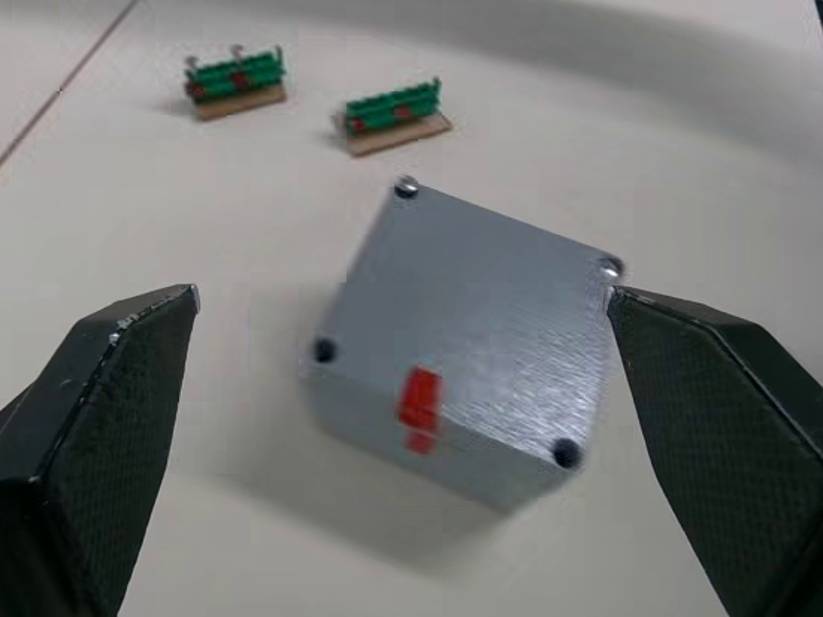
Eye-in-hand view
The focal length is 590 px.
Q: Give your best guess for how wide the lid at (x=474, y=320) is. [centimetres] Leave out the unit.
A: 6.7
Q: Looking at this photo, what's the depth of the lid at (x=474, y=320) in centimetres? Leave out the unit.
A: 14.5
